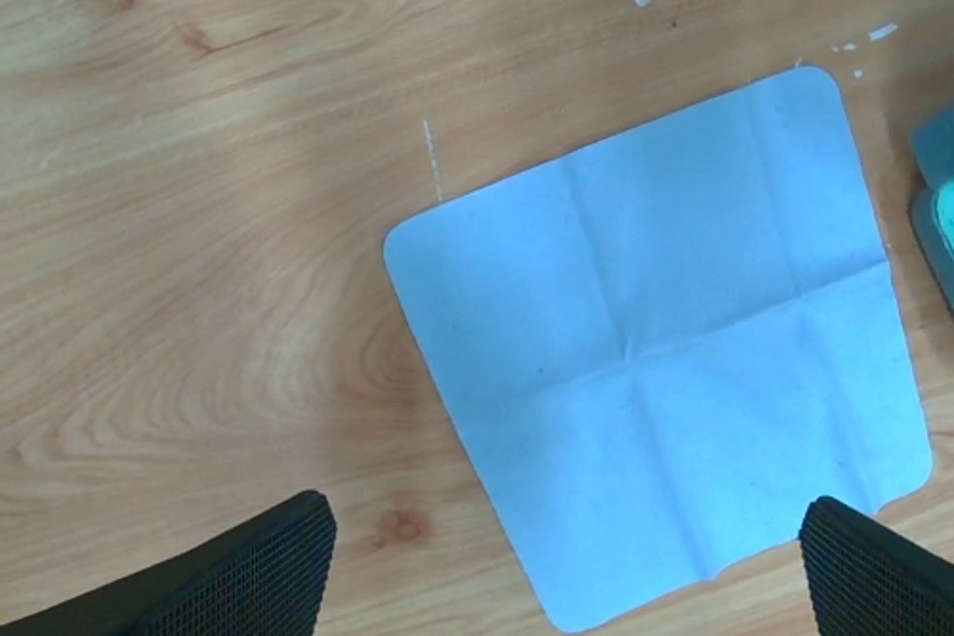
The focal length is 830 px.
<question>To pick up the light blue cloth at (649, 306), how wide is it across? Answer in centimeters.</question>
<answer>13.6</answer>
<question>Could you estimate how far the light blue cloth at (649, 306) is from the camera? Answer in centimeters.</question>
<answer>23.9</answer>
